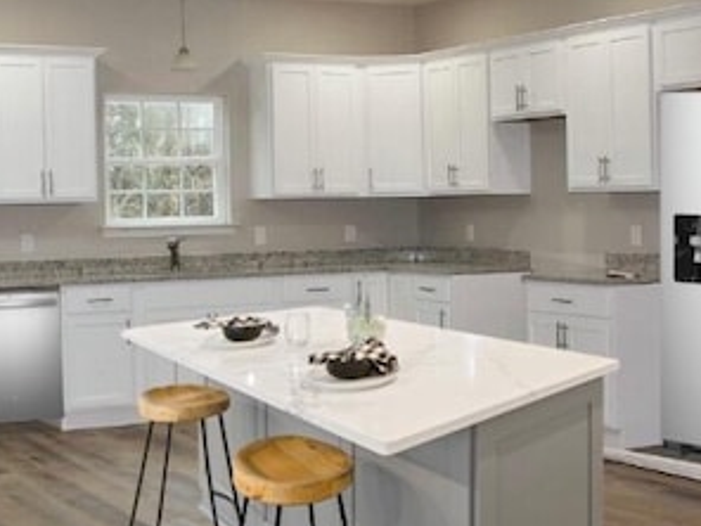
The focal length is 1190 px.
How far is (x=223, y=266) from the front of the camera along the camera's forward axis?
7983mm

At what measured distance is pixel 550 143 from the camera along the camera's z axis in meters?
7.64

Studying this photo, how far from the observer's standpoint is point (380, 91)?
26.9 ft

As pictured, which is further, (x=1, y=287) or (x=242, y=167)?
(x=242, y=167)

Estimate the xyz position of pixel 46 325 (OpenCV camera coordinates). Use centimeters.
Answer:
(-188, 39, 734)

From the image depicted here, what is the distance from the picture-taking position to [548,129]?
7648 mm

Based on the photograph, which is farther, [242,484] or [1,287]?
[1,287]

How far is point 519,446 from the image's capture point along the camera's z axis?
3.36 metres

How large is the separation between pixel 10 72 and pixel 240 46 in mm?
1736

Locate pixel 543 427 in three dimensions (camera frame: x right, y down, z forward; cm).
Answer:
(55, 47, 350)

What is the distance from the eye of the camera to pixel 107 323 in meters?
7.19

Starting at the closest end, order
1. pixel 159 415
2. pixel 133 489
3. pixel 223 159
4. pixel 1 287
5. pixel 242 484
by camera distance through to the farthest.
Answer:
1. pixel 242 484
2. pixel 159 415
3. pixel 133 489
4. pixel 1 287
5. pixel 223 159

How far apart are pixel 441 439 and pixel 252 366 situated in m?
0.84

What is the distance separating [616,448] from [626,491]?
737mm

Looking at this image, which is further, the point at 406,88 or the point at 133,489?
the point at 406,88

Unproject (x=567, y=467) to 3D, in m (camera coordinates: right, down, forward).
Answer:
(0.64, 0.61, 3.64)

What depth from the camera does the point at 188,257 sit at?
8075 mm

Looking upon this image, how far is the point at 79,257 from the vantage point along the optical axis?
775cm

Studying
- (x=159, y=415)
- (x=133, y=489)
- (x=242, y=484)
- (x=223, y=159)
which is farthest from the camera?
(x=223, y=159)

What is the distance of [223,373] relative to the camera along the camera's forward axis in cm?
378

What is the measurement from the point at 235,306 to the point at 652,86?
2.88 metres

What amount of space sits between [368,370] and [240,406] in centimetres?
131

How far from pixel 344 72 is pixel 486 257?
1.59m
